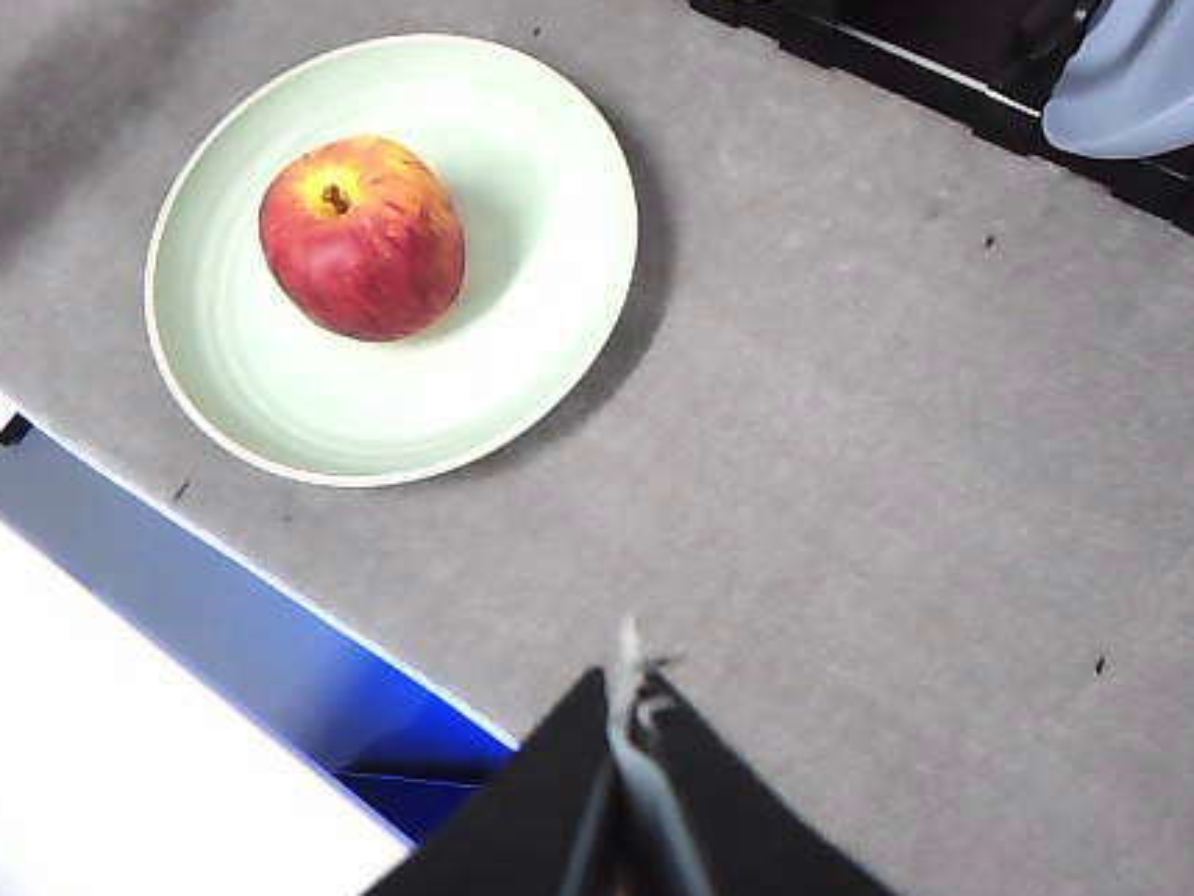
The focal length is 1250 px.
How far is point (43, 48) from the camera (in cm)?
58.4
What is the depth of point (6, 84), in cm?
57.9
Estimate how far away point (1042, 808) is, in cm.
40.9
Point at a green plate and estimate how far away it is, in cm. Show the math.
Location: (321, 407)
Endpoints: (150, 340), (631, 180)
Span in the image = √((631 − 150)² + (340 − 180)²) = 507 px
Real span ≈ 19.7 cm
Distance from the camera = focal length × real span / span in the image = 1250 × 19.7 / 507 = 48.6 cm
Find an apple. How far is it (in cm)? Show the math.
Location: (360, 226)
Endpoints: (308, 154), (423, 328)
Span in the image = √((423 − 308)² + (328 − 154)²) = 209 px
Real span ≈ 7.5 cm
Distance from the camera = focal length × real span / span in the image = 1250 × 7.5 / 209 = 44.9 cm
